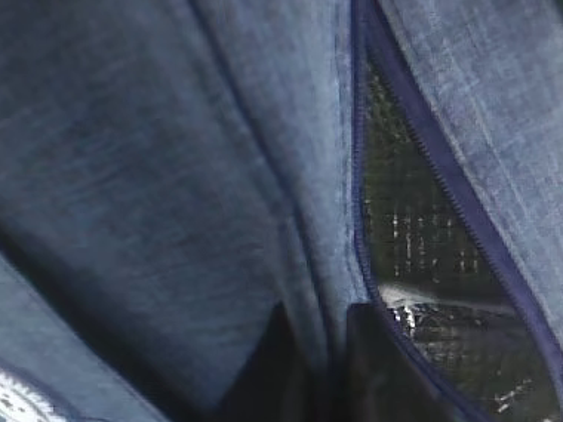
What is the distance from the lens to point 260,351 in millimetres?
102

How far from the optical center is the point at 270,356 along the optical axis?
0.099 m

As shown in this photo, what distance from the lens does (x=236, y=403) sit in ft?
0.289

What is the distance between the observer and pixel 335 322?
0.346 ft

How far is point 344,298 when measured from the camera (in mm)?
105
